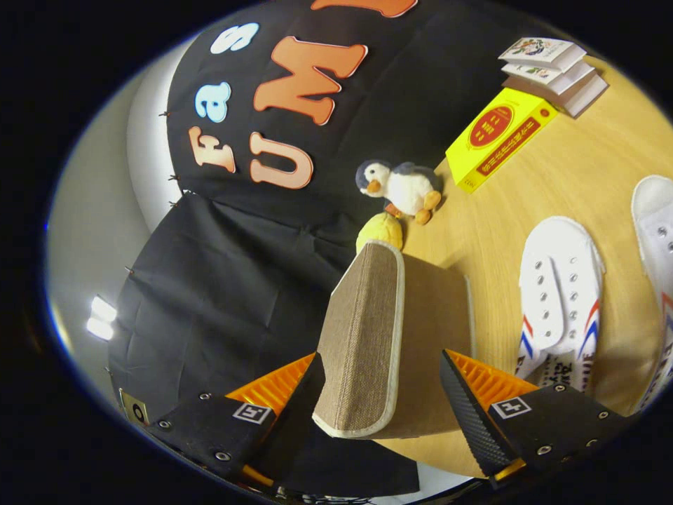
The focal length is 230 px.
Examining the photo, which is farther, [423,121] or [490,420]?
[423,121]

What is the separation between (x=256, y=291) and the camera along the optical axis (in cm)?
104.4

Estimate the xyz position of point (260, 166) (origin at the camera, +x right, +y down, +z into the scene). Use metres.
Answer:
(-0.354, -0.434, 0.927)

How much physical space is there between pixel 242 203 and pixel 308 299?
0.704 metres

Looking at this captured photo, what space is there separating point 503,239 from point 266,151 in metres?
0.908

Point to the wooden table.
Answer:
[575,175]

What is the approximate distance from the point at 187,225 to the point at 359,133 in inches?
42.43

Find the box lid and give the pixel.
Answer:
(363, 330)

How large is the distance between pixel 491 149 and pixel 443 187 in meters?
0.231

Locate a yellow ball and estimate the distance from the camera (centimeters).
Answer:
[380,231], 60.1 centimeters

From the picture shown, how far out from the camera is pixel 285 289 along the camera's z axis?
1084 mm

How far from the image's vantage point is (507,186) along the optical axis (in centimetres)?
28.1

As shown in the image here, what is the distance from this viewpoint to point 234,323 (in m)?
0.942

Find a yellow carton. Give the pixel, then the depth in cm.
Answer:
[499, 137], 27.4 cm

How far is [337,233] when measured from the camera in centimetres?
118.6

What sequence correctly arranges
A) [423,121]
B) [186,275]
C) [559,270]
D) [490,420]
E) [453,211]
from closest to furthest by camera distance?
[490,420]
[559,270]
[453,211]
[423,121]
[186,275]

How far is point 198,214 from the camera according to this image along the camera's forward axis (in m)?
1.177

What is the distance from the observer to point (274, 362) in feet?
2.927

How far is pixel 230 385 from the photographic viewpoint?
78.4cm

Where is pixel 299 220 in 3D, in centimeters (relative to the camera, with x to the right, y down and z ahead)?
(-20.0, -19.4, 120.9)

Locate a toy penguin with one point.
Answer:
[403, 186]

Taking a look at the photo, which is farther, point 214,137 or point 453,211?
point 214,137
